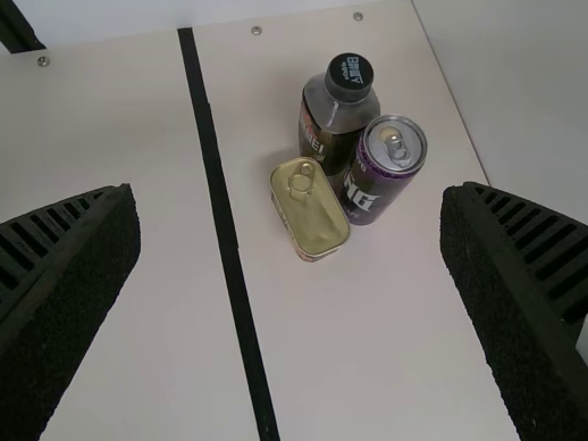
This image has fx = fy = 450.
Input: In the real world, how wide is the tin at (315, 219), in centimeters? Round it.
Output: 6 centimeters
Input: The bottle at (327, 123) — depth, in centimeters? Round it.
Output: 40 centimeters
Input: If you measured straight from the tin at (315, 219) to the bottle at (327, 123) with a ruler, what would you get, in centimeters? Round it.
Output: 10 centimeters
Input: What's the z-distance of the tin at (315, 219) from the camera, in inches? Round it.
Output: 18 inches
